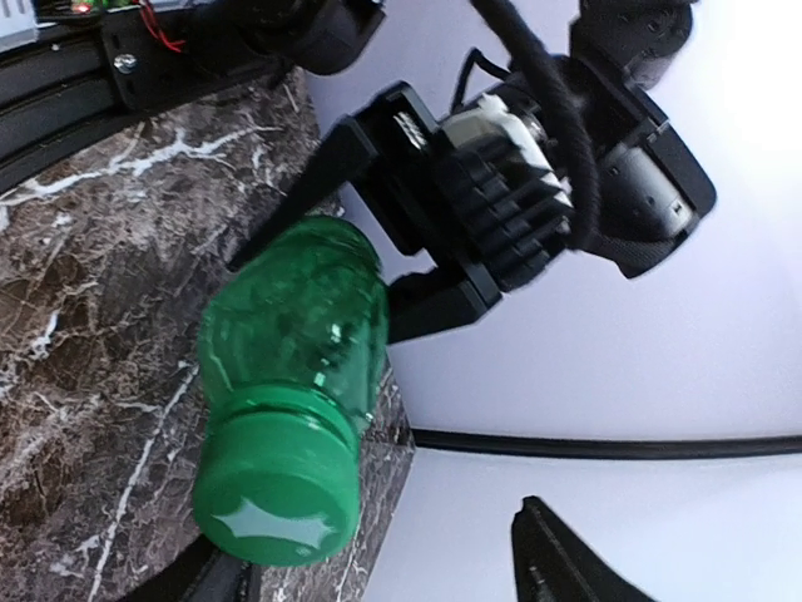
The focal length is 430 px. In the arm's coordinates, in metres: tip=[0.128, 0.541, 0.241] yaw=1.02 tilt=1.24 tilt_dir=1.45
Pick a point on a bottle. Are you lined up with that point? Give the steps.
Bottle: at (293, 335)
Where the gripper would land, going straight down: (15, 391)
Offset right in the image ≈ -0.002 m
Offset up in the image ≈ 0.045 m
Image right, in the arm's axes = (cos(yaw), sin(yaw)) = (cos(1.02), sin(1.02)) = (0.523, 0.852)
Image up, in the arm's axes = (-sin(yaw), cos(yaw)) = (-0.852, 0.523)
Move = offset right · image right + offset up · image up = -0.002 · (0.523, 0.852) + 0.045 · (-0.852, 0.523) = (-0.039, 0.022) m
New position = tip + move = (0.128, 0.541) + (-0.039, 0.022) = (0.089, 0.563) m
Length of the move = √((-0.039)² + 0.022²) = 0.045 m
Lined up (within 0.02 m)? 0.045 ≥ 0.02, so no
